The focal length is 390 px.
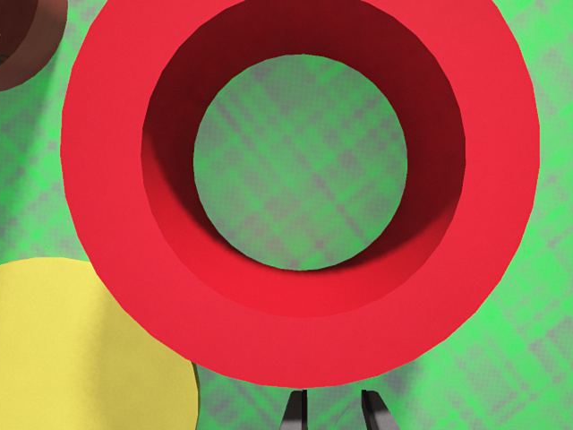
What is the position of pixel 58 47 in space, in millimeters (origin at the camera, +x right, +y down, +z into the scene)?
(-76, -56, 137)

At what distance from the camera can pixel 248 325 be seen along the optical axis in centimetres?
9.6

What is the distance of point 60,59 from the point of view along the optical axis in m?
0.137

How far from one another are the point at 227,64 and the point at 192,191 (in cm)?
4.3

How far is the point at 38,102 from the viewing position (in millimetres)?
139

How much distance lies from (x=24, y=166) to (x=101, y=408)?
0.090 meters

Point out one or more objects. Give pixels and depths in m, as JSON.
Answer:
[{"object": "coaster", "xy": [51, 356], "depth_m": 0.144}]

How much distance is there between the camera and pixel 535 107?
9.0cm

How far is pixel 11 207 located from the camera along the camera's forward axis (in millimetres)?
143

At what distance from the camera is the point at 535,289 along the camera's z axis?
0.143 meters

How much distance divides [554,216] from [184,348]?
0.134m

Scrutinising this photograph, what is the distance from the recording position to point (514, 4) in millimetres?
133

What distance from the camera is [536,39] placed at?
5.26 inches

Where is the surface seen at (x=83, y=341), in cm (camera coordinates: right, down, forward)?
(-7.1, 4.5, 14.3)

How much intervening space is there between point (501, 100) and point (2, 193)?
0.522 ft
